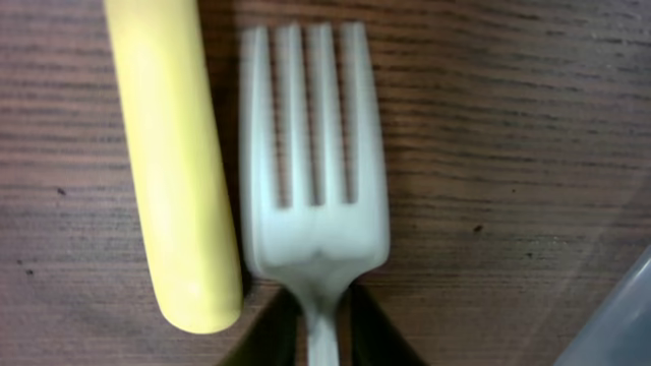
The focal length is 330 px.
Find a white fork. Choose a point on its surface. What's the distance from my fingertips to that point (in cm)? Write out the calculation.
Where the fingertips would meet: pixel (322, 301), depth ≈ 9.5 cm
White fork: pixel (315, 243), depth ≈ 7.7 cm
Forward = object depth − fingertip depth = 7.7 − 9.5 = -1.8 cm
Right of the fingertips ≈ -0.1 cm
Down from the fingertips ≈ -2.0 cm
Straight-line distance = √(forward² + right² + down²) = √((-1.8)² + (-0.1)² + (-2.0)²) = 2.7 cm
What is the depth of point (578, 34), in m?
0.062
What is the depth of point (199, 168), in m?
0.065
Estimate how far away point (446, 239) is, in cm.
8.6
